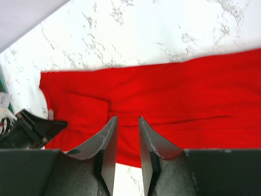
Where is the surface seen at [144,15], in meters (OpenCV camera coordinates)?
(0.032, -0.184, 0.350)

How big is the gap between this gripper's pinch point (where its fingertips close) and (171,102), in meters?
0.205

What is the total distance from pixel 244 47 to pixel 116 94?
0.270m

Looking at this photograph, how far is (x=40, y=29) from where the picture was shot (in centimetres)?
49.1

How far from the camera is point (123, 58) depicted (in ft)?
1.239

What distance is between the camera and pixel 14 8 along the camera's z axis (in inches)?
16.29

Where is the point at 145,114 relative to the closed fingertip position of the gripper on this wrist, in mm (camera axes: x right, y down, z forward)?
(38, 14, 209)

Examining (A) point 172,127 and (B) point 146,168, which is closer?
(B) point 146,168

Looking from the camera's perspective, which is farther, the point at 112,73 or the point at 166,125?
the point at 112,73

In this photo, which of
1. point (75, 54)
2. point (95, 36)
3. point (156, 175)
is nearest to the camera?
point (156, 175)

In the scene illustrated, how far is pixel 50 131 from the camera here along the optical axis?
0.406 m

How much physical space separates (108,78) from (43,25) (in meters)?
0.290

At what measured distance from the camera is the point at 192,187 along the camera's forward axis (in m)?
0.032

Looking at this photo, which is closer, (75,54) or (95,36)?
(95,36)

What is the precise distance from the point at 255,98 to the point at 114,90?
0.280m

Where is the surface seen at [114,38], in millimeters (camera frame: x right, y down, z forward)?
(-38, -145, 385)

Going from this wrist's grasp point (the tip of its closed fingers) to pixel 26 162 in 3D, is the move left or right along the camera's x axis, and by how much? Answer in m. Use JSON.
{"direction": "left", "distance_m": 0.019}

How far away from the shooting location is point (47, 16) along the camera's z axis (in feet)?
1.559

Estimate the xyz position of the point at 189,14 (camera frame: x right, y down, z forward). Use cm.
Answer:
(11.8, -16.5, 31.1)

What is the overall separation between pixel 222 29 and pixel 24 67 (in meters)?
0.583

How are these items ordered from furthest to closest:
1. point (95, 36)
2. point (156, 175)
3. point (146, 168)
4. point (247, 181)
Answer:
point (95, 36) > point (146, 168) > point (156, 175) > point (247, 181)

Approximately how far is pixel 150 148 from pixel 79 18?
0.443m

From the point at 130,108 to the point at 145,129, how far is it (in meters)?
0.262

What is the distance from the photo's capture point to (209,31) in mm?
299

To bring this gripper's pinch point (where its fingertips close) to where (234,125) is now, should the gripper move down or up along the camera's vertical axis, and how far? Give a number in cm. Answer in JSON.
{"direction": "down", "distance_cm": 2.9}

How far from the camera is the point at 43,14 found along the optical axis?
1.522ft

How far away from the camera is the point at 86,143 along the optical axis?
3.38 inches
